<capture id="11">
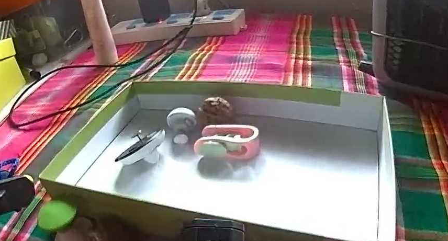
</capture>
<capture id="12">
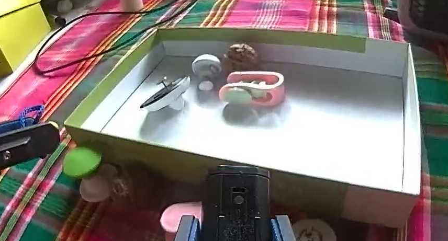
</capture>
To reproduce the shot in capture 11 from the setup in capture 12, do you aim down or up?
up
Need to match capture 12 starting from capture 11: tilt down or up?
down
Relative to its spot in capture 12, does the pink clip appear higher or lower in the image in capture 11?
lower
